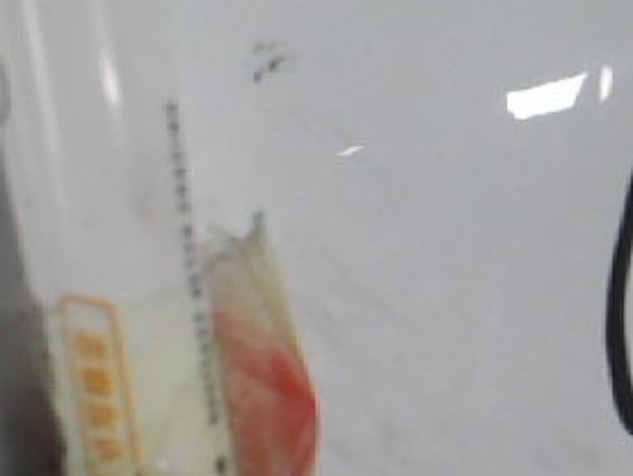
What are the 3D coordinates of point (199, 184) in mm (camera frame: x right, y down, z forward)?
(-10, -5, 101)

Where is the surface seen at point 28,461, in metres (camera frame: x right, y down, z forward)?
(-0.026, 0.020, 0.099)

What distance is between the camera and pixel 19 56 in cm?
7.1

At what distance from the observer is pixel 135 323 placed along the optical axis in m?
0.077

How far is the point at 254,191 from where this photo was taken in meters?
0.103

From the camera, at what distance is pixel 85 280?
0.075 meters

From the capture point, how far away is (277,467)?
105 millimetres

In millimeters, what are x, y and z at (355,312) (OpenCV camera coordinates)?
(4, 7, 111)

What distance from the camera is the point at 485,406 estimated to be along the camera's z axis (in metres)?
0.127

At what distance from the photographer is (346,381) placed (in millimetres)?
112

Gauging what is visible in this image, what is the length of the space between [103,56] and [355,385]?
0.170 feet

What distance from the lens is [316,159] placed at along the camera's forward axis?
0.108 m

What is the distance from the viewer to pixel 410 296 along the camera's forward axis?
0.117m
